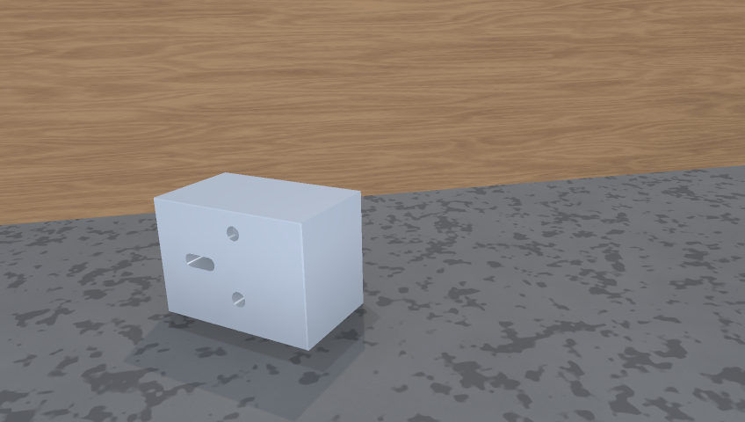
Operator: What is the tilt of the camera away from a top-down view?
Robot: 71°
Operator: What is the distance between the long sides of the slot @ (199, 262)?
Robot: 6 mm
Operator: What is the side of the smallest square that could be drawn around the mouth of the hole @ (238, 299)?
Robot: 7 mm
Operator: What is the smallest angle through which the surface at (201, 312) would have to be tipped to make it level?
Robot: 90°
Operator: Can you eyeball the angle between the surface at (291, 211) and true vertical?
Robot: 90°
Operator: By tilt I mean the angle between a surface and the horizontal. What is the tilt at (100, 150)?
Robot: 90°
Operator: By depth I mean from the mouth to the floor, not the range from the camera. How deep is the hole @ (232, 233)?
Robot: 4 mm
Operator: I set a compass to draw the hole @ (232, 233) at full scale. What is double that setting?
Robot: 6 mm
